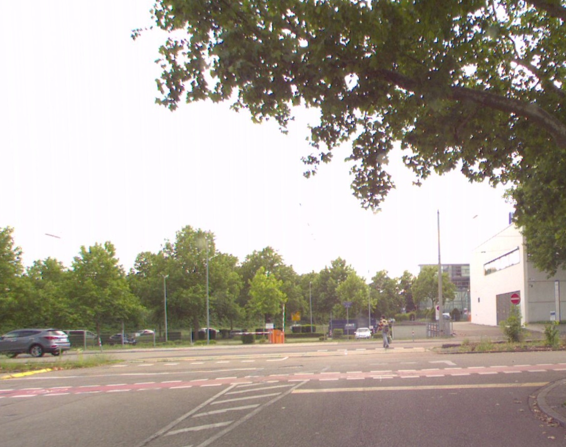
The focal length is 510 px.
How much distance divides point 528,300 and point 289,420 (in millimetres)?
39875

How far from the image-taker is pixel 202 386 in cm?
1309

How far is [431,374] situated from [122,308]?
2561 inches

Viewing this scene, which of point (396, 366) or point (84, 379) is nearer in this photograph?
point (396, 366)

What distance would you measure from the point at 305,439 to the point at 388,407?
8.11 feet

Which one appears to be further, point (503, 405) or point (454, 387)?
point (454, 387)

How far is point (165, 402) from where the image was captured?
10.5 metres

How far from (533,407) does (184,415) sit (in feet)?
19.1

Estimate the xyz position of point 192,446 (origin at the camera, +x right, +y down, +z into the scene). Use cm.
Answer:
(-108, 271, 640)

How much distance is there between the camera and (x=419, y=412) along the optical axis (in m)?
7.54

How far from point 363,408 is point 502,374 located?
5729 millimetres

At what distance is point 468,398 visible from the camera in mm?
8618

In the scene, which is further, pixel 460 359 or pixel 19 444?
pixel 460 359

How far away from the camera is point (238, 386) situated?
12205 mm

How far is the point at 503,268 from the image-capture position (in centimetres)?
4808

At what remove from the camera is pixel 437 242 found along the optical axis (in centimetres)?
3746

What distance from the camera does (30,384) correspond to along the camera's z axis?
16.9 metres

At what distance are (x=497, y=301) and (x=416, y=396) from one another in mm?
46099

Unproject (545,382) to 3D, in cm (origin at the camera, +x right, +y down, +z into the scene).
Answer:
(590, 345, 1010)

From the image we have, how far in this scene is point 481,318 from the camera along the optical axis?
189 ft

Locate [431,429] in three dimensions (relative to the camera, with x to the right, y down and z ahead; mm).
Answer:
(1979, 2727, 6340)

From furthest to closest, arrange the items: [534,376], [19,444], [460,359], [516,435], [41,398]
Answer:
[460,359], [41,398], [534,376], [19,444], [516,435]

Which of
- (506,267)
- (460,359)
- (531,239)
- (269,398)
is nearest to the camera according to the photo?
(269,398)
